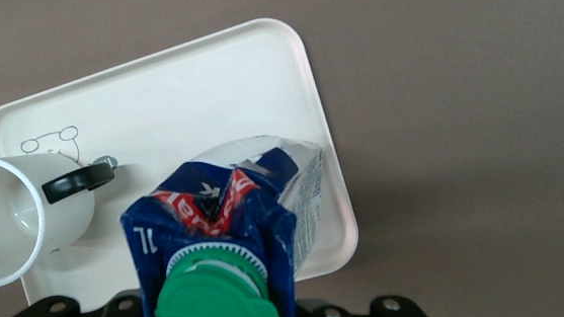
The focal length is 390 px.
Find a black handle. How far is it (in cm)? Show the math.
Pixel: (90, 177)
Edge pixels: (44, 193), (113, 170)
Span in the image = sqrt((113 - 44)^2 + (193 - 170)^2) = 73 px
Real span ≈ 5.4 cm
Depth = focal length * real span / span in the image = 390 * 5.4 / 73 = 28.8 cm
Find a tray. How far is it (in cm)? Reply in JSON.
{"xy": [146, 114], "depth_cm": 35.4}
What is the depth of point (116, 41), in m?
0.357
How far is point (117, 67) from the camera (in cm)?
35.0
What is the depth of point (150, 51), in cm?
35.3
